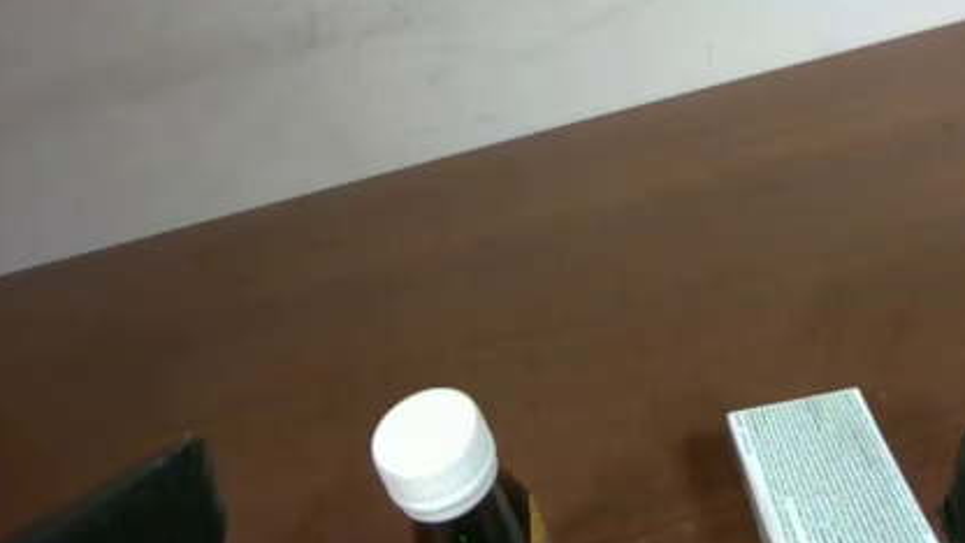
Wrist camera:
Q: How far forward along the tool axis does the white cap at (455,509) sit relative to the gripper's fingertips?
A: 0.055 m
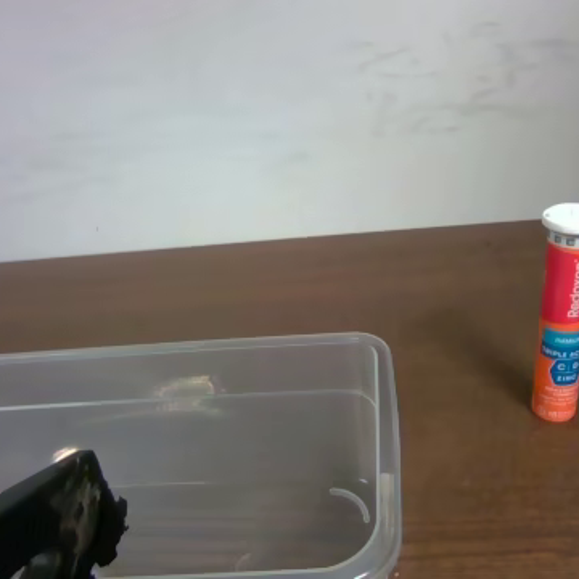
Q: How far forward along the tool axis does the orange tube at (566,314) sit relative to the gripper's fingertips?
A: 0.190 m
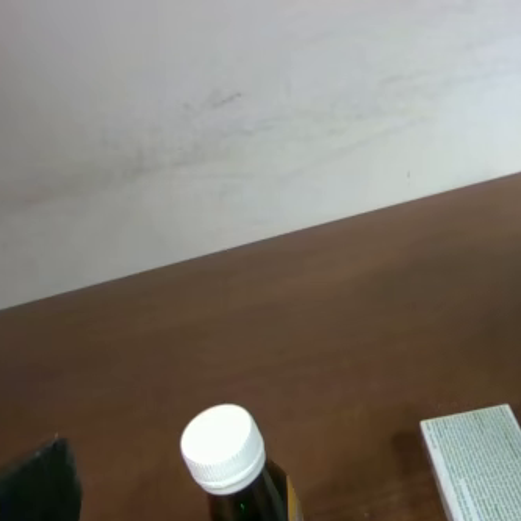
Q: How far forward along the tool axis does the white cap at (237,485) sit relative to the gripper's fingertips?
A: 0.055 m
